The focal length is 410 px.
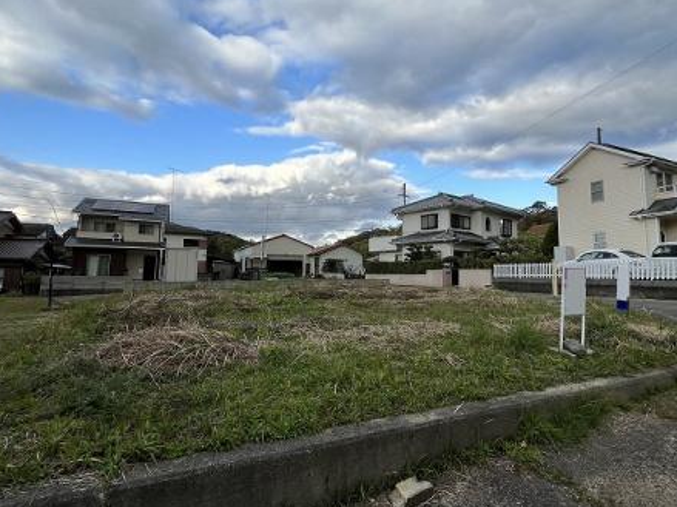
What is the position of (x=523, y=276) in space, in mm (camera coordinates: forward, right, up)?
(17472, 7951, -1002)

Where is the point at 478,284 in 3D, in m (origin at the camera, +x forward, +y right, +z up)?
(20.08, 6.91, -1.52)

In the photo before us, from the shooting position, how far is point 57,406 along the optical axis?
2134mm

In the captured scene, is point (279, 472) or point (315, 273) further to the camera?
point (315, 273)

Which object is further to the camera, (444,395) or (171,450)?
(444,395)

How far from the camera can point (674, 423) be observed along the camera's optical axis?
2.91m

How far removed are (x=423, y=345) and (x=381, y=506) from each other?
198 centimetres

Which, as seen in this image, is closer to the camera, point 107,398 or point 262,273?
point 107,398

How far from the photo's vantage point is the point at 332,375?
276 centimetres

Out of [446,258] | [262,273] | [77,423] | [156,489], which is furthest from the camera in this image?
[262,273]

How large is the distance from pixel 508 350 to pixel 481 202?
29.7 metres

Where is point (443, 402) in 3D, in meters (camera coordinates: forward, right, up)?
(2.50, 0.64, -0.91)

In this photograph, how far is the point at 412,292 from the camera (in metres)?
11.7

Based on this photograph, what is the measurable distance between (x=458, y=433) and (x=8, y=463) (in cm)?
206

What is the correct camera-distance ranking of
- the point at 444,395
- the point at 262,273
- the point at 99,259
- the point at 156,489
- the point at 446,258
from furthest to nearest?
the point at 262,273
the point at 99,259
the point at 446,258
the point at 444,395
the point at 156,489

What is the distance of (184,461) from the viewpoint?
1.70 meters

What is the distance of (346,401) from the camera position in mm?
2382

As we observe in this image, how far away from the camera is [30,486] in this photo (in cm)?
151

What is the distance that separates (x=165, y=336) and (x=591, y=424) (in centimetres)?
318

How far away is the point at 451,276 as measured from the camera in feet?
70.4

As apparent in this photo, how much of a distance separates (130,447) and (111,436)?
0.50 feet

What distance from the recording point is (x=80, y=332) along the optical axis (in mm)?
4171

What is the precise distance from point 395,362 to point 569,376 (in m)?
1.38
